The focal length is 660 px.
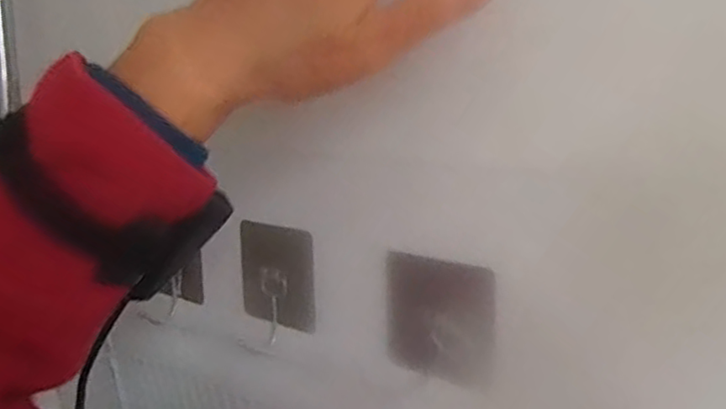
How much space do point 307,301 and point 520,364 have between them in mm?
141

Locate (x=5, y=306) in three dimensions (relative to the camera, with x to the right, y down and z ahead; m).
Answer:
(-0.144, 0.041, 0.262)

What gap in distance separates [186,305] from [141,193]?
240 millimetres

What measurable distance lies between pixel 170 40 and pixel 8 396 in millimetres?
164

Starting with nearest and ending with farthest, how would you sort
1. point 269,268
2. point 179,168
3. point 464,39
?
point 179,168
point 464,39
point 269,268

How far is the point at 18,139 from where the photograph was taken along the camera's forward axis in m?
0.26

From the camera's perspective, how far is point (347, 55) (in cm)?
27.0

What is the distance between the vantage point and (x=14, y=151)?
0.858ft

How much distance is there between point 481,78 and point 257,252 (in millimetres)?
195

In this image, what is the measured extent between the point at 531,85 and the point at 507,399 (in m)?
0.15

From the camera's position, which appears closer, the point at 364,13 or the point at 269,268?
the point at 364,13

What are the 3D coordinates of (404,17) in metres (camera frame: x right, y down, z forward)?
(0.016, -0.075, 0.261)

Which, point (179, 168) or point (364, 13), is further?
point (179, 168)

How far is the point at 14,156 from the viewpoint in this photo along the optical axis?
0.852 feet

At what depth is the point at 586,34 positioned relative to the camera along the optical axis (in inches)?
11.39

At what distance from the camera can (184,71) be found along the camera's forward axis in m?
0.27

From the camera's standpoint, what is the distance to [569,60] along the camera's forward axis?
0.975 feet

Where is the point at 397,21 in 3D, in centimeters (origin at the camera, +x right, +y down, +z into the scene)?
(1.3, -7.3, 26.2)

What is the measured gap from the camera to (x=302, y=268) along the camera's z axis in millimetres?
417

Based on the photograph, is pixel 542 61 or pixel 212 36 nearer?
pixel 212 36

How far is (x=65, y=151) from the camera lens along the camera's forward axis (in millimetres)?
265

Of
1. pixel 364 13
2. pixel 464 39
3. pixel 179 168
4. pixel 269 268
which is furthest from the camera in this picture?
pixel 269 268

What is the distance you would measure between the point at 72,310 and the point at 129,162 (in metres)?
0.07
